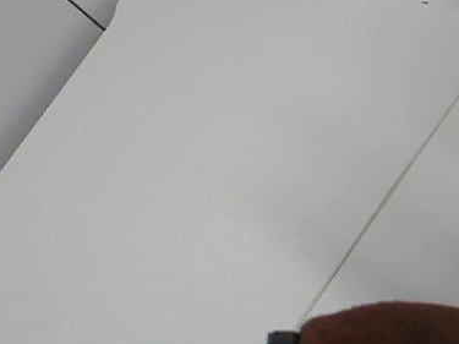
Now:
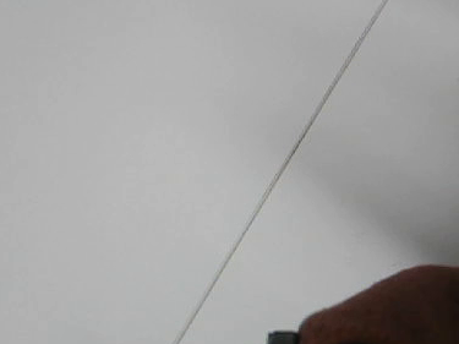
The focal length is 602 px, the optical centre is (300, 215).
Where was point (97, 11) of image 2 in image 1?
[174, 134]
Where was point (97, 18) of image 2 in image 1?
[174, 141]
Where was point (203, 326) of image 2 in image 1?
out of view
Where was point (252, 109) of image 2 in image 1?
[302, 230]
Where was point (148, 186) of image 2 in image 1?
[203, 292]
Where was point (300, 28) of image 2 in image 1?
[349, 163]
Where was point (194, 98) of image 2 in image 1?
[251, 216]
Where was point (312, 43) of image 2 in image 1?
[359, 176]
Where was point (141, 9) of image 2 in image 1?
[212, 135]
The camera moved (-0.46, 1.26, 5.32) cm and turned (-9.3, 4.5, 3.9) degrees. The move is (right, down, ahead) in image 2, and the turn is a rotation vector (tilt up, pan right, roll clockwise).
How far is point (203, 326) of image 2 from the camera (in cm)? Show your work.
Same point in image 1: out of view, so can't triangulate
Estimated depth ≈ 49.5 cm
